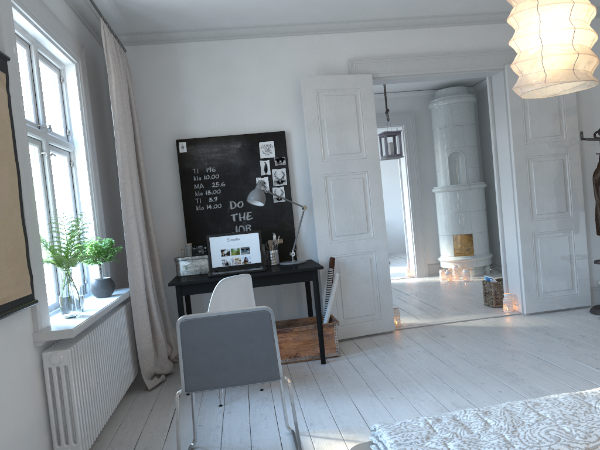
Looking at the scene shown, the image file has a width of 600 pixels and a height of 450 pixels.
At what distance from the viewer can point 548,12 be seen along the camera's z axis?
6.73ft

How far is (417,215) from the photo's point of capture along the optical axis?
7.90m

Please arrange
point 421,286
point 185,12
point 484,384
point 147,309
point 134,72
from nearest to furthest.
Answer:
point 484,384 < point 147,309 < point 185,12 < point 134,72 < point 421,286

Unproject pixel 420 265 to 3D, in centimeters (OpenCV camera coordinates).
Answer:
(185, 48, 793)

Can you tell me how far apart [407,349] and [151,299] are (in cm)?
204

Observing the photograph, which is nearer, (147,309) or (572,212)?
(147,309)

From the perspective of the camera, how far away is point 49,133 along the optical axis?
3.14 meters

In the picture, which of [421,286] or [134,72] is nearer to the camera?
[134,72]

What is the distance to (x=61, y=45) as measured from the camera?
3251 mm

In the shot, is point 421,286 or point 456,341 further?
point 421,286

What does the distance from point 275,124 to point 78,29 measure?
171 centimetres

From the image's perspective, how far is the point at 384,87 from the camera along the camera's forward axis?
6212 millimetres

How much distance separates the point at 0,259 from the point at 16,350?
16.4 inches

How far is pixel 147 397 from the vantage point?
3.63 metres

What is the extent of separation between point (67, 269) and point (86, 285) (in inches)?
36.0

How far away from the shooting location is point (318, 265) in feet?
13.2

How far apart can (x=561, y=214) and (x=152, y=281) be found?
12.3 feet

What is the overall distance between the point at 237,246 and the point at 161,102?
4.76 ft

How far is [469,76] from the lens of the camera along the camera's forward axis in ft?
16.3

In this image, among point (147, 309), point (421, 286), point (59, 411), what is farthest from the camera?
point (421, 286)

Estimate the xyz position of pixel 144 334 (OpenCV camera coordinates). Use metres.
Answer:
(-1.13, 0.73, 3.79)

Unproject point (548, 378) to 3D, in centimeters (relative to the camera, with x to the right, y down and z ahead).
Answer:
(156, 90, 325)

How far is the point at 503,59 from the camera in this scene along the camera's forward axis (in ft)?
15.8
